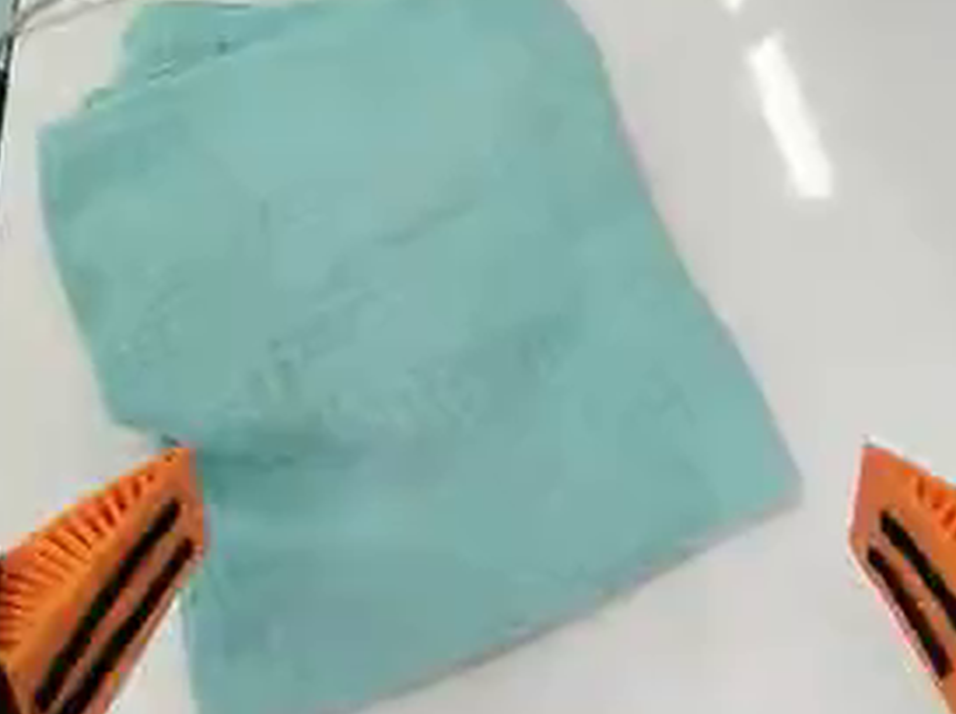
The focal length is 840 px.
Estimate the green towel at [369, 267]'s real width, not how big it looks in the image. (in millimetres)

Just about 173 millimetres.

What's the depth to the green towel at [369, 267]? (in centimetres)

24.6 centimetres, roughly.

